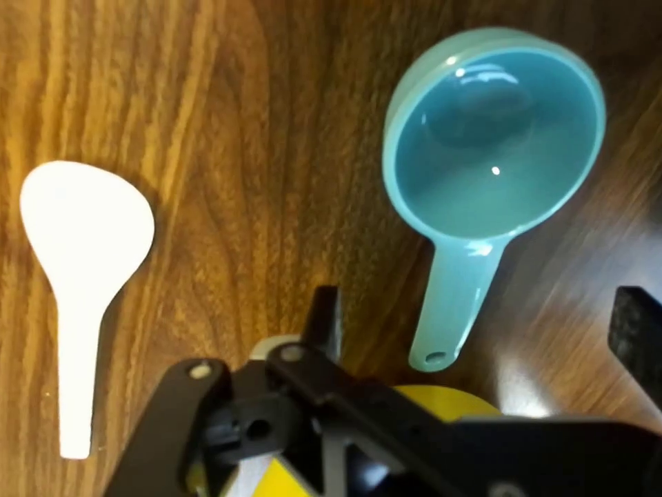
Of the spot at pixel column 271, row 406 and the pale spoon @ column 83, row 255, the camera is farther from the pale spoon @ column 83, row 255.
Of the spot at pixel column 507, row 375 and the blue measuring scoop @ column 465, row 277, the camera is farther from the spot at pixel column 507, row 375.
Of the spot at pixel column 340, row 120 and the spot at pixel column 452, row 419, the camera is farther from the spot at pixel column 452, row 419.
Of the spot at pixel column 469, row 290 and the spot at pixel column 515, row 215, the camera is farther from the spot at pixel column 469, row 290.
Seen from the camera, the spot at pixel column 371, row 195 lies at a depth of 7.0 inches.
